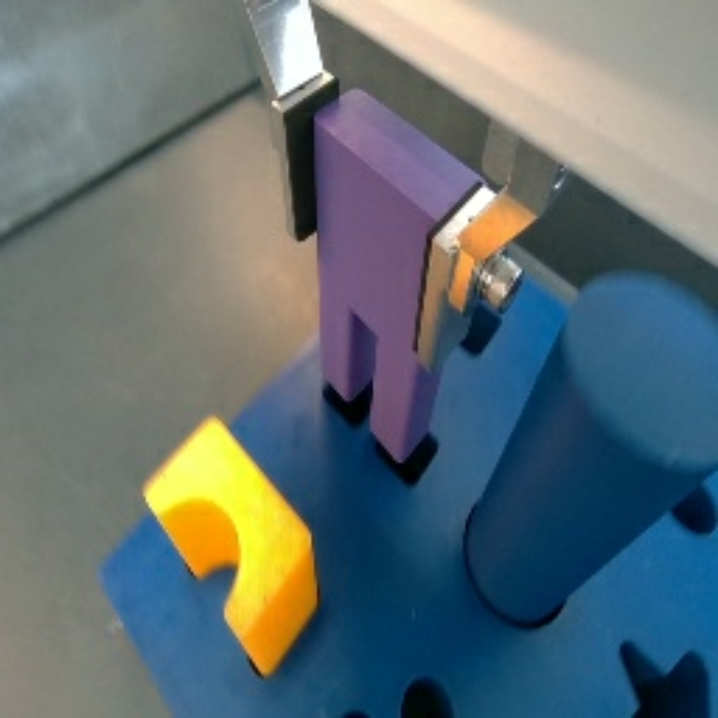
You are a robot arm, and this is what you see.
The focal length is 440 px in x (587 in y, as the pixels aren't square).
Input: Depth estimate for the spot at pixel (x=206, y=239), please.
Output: 33.0cm
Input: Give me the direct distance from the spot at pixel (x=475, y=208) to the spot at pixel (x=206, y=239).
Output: 26.1cm
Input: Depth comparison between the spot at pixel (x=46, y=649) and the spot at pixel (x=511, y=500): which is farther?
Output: the spot at pixel (x=46, y=649)
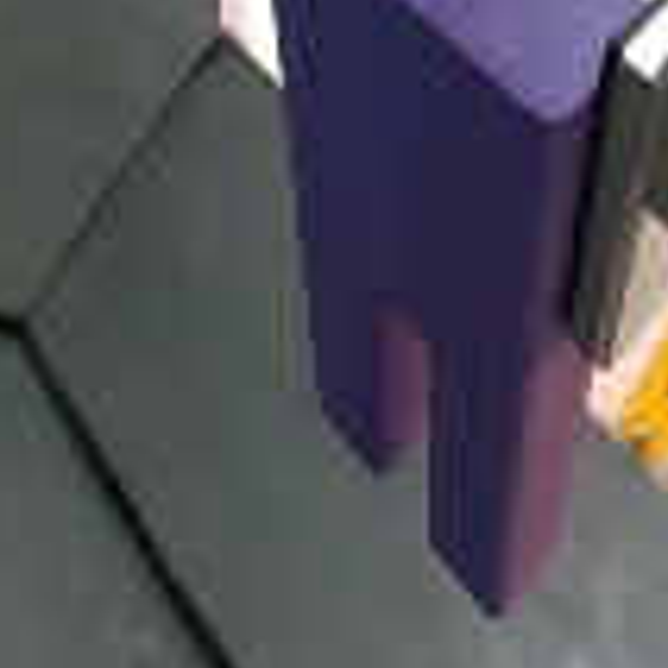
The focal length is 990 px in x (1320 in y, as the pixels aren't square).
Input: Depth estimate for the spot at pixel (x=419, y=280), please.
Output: 14.4cm
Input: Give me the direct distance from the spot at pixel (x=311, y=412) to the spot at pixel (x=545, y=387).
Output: 35.7cm
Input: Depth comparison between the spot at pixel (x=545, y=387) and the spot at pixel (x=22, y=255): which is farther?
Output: the spot at pixel (x=22, y=255)
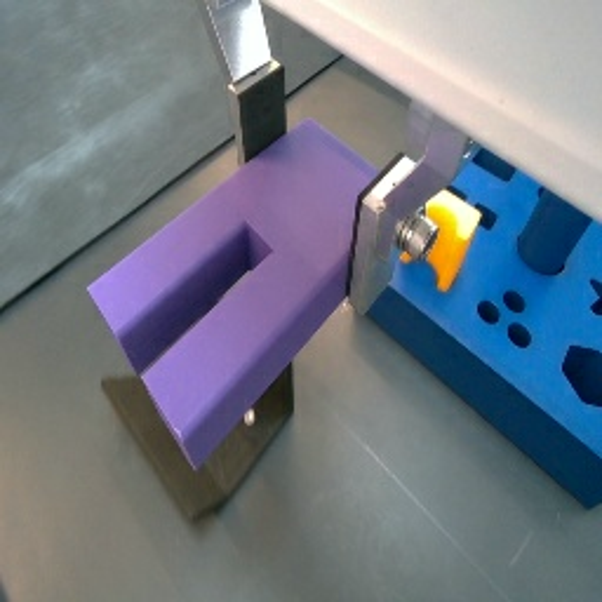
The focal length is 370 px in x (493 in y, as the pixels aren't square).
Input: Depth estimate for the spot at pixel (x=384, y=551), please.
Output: 27.3cm
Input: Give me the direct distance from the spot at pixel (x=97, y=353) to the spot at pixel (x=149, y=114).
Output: 22.9cm
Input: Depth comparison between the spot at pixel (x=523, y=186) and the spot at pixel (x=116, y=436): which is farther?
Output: the spot at pixel (x=523, y=186)
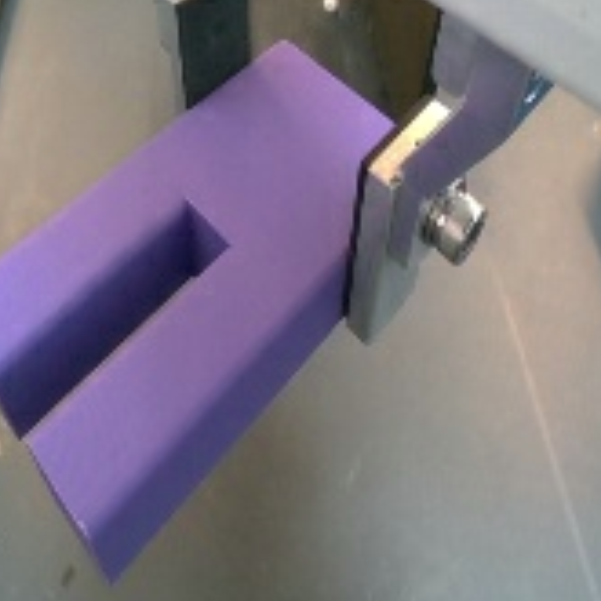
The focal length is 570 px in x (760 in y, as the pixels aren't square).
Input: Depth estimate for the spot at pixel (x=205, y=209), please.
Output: 13.4cm
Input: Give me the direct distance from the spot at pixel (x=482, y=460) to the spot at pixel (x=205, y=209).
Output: 13.3cm
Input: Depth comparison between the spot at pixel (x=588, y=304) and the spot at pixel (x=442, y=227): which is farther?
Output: the spot at pixel (x=588, y=304)
